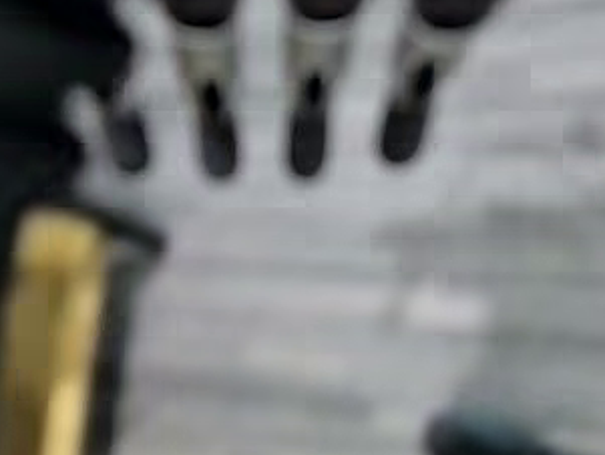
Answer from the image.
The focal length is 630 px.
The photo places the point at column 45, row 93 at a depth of 8.7 cm.
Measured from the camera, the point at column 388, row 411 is 63.3 cm away.
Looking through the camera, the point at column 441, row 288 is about 64.6 cm away.
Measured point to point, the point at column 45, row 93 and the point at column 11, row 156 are 1.1 cm apart.
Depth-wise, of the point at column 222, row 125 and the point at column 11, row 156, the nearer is the point at column 11, row 156.
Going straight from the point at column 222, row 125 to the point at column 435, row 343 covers 53.0 cm.
